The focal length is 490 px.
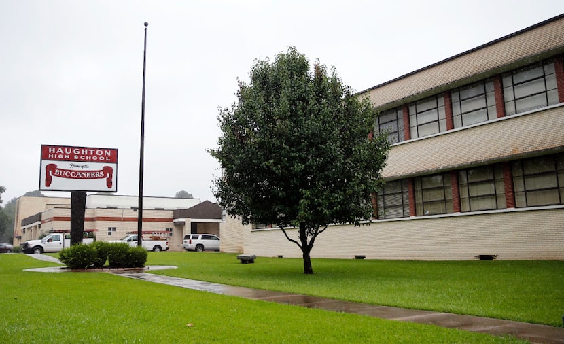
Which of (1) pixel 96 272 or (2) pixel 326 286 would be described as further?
(1) pixel 96 272

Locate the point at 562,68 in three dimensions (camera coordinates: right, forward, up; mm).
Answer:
(10783, 18734, 3977)

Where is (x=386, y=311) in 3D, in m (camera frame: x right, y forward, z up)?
(1.78, 8.27, -2.37)

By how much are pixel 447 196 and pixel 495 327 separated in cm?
1676

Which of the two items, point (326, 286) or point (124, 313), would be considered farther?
point (326, 286)

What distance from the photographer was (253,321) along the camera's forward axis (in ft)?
24.0

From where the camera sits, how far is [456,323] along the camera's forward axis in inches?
282

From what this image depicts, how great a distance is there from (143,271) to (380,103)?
48.7 feet

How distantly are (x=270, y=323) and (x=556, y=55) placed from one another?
17362mm

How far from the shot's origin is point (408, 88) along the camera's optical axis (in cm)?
2459

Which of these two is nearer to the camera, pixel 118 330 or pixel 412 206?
pixel 118 330

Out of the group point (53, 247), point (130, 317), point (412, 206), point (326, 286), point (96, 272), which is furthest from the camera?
point (53, 247)

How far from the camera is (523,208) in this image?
19.5m

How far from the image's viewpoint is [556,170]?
18.8 m

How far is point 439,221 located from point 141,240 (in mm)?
13672

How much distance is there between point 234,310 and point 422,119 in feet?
60.8

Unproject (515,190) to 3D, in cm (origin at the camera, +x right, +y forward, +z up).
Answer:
(960, 2008, -77)

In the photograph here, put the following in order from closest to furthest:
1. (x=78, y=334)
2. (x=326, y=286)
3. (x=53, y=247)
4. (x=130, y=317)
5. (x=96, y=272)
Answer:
(x=78, y=334), (x=130, y=317), (x=326, y=286), (x=96, y=272), (x=53, y=247)

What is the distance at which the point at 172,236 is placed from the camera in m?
62.5

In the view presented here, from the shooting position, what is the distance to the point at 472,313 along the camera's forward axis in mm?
7906

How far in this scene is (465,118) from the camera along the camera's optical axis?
22.3 metres

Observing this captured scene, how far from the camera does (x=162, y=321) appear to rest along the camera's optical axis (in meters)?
7.43

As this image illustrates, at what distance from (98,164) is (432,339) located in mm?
20488
